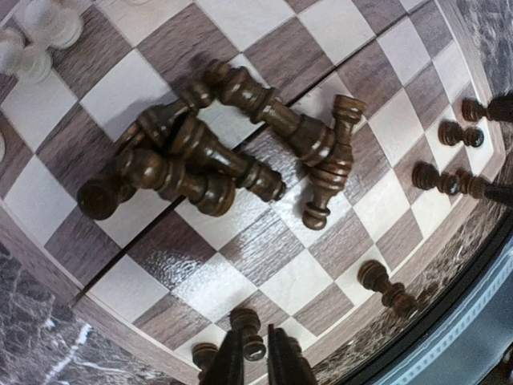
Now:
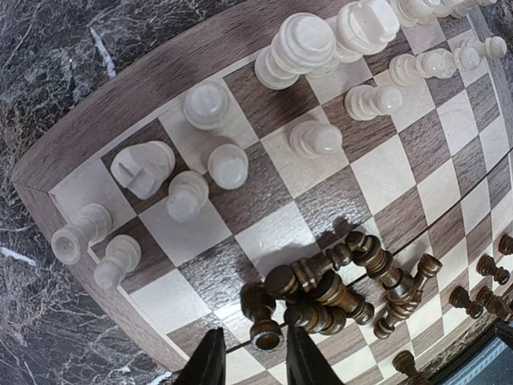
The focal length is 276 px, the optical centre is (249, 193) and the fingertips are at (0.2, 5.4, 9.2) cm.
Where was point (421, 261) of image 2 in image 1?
[334, 104]
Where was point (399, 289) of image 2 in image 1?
[304, 139]
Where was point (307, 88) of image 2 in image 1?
out of view
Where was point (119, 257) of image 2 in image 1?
out of view
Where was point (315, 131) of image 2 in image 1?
out of view
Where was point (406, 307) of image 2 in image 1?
[333, 170]
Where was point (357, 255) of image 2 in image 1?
[216, 88]
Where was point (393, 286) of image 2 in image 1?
[292, 133]
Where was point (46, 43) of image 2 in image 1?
out of view
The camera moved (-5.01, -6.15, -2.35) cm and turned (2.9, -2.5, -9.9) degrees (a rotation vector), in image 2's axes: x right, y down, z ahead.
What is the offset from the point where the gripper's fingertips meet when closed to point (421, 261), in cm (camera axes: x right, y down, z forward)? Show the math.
Same point in image 1: (334, 104)
Lens distortion: too large to triangulate
Depth ≈ 12.8 cm
Right of the camera ≈ 9.4 cm
Down from the camera ≈ 3.7 cm
Offset = (right, down, depth) - fingertips = (9.4, 3.7, 12.8) - (0.2, 5.4, 9.2) = (9.2, -1.7, 3.6) cm
If I closed now, would that point be between the fingertips? no
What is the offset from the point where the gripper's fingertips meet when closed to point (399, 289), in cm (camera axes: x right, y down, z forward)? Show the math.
Same point in image 1: (304, 139)
Lens distortion: too large to triangulate
Depth ≈ 12.2 cm
Right of the camera ≈ 7.7 cm
Down from the camera ≈ 5.0 cm
Offset = (right, down, depth) - fingertips = (7.7, 5.0, 12.2) - (0.2, 5.4, 9.2) = (7.5, -0.4, 3.0) cm
If I closed now, would that point be between the fingertips? no
